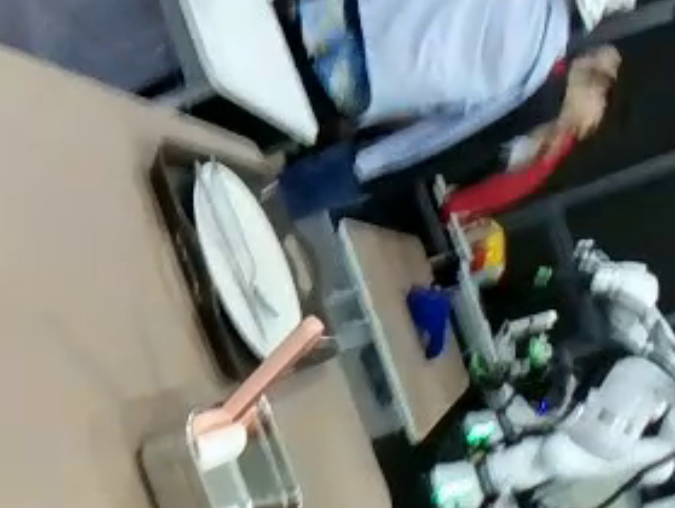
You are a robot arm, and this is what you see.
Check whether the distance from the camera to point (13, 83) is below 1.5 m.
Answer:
Yep.
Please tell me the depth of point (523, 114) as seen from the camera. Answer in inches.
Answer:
That's 94.6 in.
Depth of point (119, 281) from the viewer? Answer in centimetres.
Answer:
Maybe 76.1 cm.
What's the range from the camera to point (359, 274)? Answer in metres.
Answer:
That's 2.205 m.
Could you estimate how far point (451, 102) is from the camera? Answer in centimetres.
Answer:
Maybe 218.5 cm.
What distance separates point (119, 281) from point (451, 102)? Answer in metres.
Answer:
roughly 1.555 m
